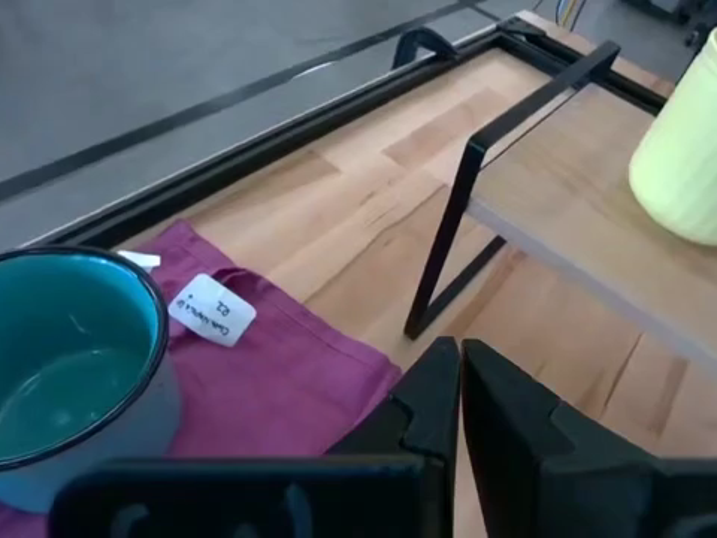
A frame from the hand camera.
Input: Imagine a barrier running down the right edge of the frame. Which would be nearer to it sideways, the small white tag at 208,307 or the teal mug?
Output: the small white tag
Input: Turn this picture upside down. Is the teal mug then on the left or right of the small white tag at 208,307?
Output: right
